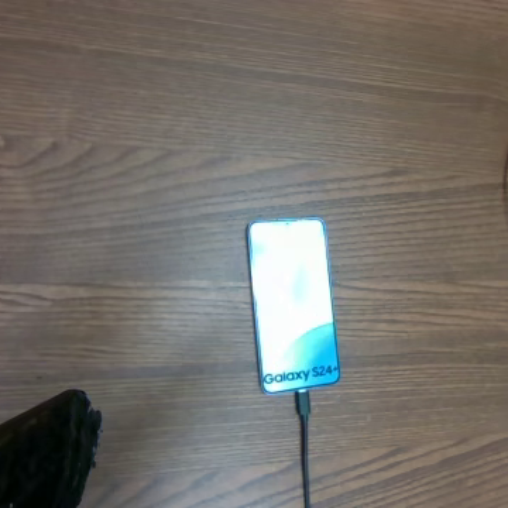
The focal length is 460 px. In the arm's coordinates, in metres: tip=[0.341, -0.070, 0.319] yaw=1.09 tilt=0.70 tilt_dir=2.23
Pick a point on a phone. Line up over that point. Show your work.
Phone: at (287, 240)
Spot straight below the gripper: (191, 350)
Error right in the picture: about 0.080 m
Error up in the picture: about 0.102 m
Picture right, in the arm's axes = (cos(yaw), sin(yaw)) = (cos(1.09), sin(1.09)) = (0.462, 0.887)
Picture up, in the arm's axes = (-sin(yaw), cos(yaw)) = (-0.887, 0.462)
Move = error right * picture right + error up * picture up = 0.080 * (0.462, 0.887) + 0.102 * (-0.887, 0.462) = (-0.054, 0.118) m
Goal = tip + move = (0.341, -0.070) + (-0.054, 0.118) = (0.287, 0.048) m
Length of the move = sqrt((-0.054)^2 + 0.118^2) = 0.130 m
Lined up before moving (within 0.02 m)? 0.130 >= 0.02, so no
